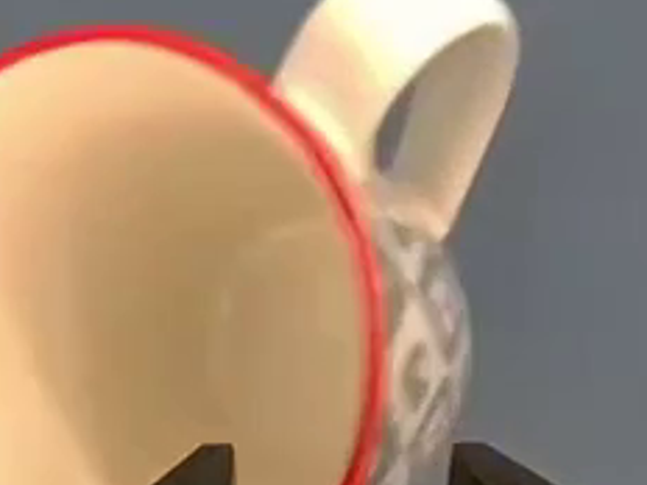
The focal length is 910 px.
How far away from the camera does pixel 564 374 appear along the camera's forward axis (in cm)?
21.2

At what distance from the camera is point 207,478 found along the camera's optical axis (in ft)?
0.299

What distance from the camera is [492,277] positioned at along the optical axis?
0.727ft

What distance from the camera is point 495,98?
0.486ft

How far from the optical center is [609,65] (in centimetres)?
21.7

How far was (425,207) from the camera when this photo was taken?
0.147 m

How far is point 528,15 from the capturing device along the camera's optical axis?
8.89 inches

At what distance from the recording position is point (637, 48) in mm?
215

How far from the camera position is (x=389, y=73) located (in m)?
0.124

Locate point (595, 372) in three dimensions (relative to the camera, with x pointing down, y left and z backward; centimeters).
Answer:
(3.0, -6.3, -20.9)
